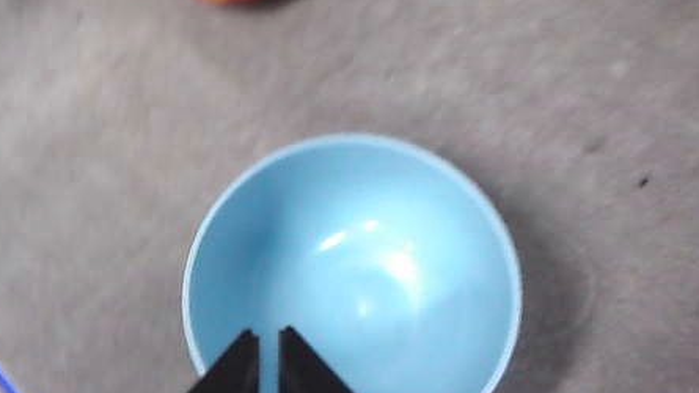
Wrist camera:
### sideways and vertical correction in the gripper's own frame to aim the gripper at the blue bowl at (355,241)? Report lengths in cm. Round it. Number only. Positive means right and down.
4, 7

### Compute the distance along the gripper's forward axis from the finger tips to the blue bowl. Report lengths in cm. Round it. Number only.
18

